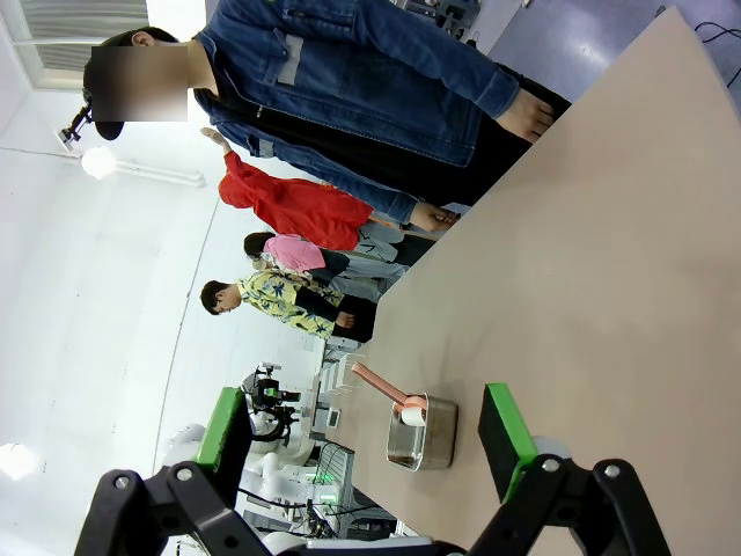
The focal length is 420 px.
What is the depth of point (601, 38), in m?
1.552
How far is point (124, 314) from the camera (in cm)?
408.2
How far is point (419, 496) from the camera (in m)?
0.684
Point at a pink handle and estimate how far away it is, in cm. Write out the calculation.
Location: (391, 393)
Opposite edges: (353, 365), (404, 401)
Apparent size = √((404 − 353)² + (401 − 365)²) = 62 px
Actual size ≈ 10.8 cm
Depth = focal length × actual size ÷ apparent size = 420 × 10.8 ÷ 62 = 73.2 cm
